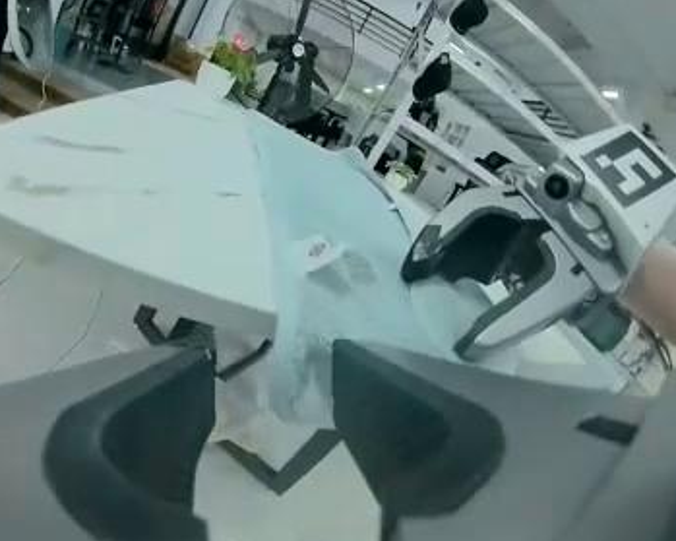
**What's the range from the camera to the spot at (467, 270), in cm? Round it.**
I'd say 24 cm.

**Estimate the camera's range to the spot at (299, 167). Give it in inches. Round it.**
14 in.

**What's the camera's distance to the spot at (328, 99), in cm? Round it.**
The camera is 147 cm from the spot at (328, 99).

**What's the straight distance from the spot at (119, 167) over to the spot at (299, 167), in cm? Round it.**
Around 26 cm, point to point.

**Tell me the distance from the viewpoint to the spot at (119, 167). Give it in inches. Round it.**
It's roughly 5 in from the lens.

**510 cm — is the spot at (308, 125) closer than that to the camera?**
Yes.

